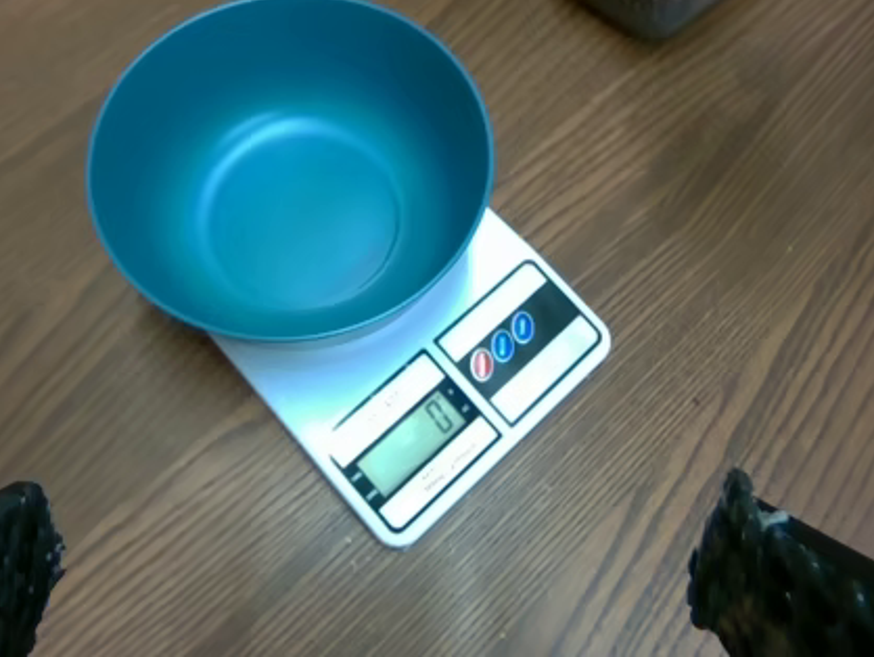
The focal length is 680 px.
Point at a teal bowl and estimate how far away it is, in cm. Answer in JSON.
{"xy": [293, 155], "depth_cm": 35.1}
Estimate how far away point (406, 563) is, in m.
0.312
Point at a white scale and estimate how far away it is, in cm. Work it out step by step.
Pixel: (410, 402)
Opposite edges: (304, 448), (536, 253)
Apparent size = sqrt((536 - 304)**2 + (448 - 253)**2) = 303 px
Actual size ~ 15.1 cm
Depth = focal length * actual size / apparent size = 680 * 15.1 / 303 = 33.9 cm
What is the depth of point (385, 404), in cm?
32.0
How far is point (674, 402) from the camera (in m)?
0.343
